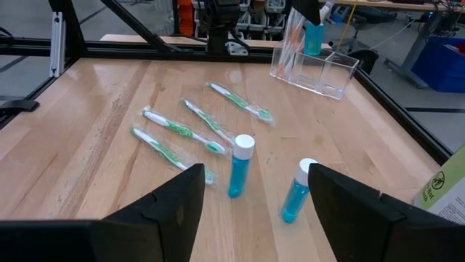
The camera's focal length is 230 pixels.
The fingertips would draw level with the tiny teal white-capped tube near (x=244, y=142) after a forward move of 0.145 metres.
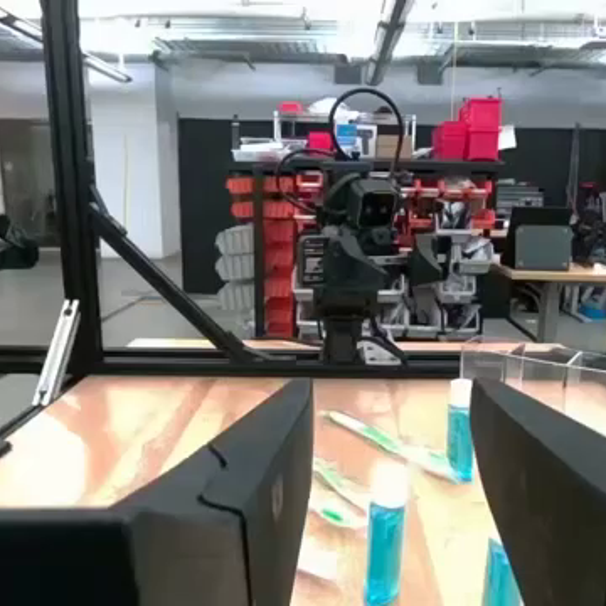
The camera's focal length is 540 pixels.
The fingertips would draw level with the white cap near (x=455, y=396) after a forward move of 0.334 metres.
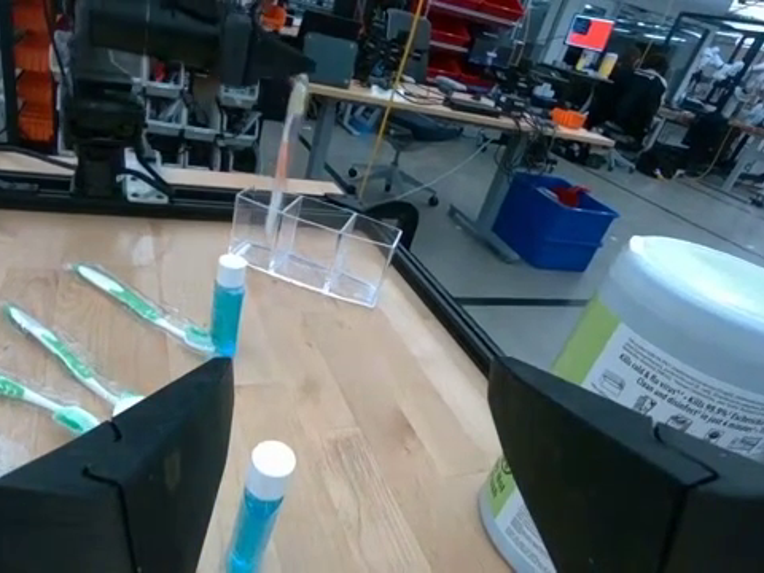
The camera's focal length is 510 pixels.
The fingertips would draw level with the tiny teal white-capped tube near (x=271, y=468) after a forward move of 0.107 metres.
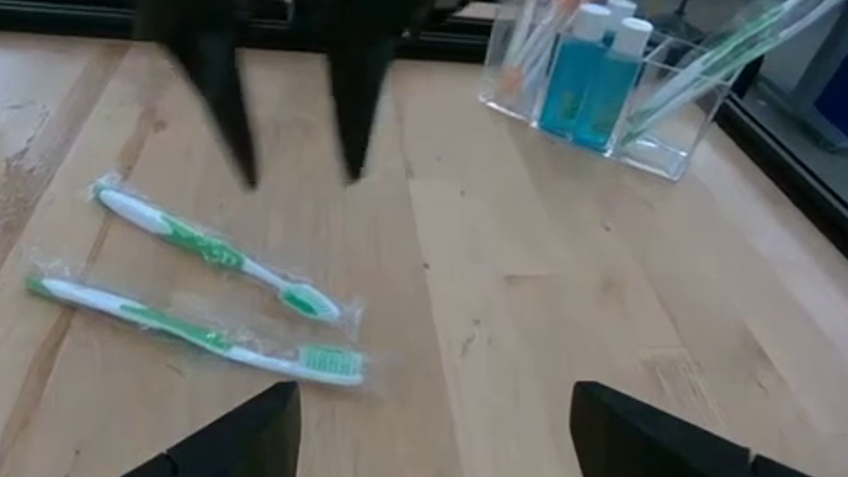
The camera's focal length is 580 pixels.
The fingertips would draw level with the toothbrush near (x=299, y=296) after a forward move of 0.184 metres.
